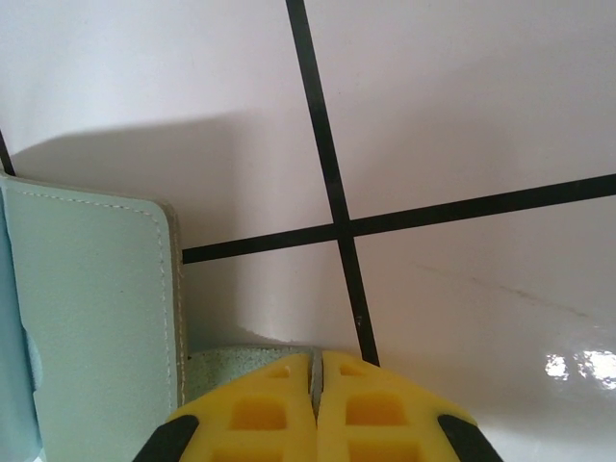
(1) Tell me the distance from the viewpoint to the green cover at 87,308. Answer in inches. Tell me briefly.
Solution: Roughly 3.9 in.
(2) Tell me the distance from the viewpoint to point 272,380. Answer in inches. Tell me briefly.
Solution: Roughly 3.0 in.
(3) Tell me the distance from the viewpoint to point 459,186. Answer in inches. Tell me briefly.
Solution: Roughly 3.1 in.
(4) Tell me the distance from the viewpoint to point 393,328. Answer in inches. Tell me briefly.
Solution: Roughly 3.5 in.
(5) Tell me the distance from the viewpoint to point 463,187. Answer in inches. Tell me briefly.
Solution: Roughly 3.1 in.
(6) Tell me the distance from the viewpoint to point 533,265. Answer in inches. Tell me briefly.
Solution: Roughly 3.1 in.
